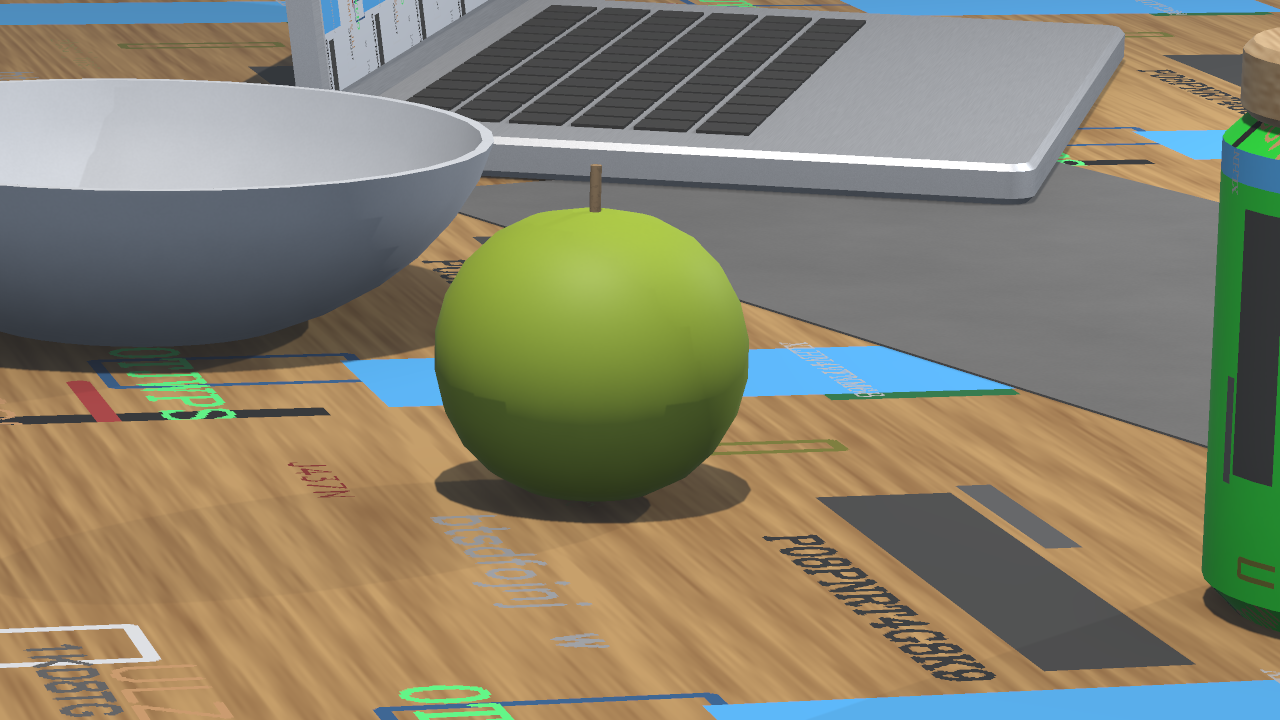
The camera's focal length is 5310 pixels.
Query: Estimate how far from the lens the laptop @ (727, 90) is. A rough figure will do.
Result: 5 ft
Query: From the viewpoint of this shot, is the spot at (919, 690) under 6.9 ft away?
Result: yes
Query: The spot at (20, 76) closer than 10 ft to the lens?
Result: yes
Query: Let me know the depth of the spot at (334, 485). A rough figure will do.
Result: 4 ft
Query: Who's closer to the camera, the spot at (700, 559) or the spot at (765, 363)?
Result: the spot at (700, 559)
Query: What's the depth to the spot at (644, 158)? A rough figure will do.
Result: 5 ft
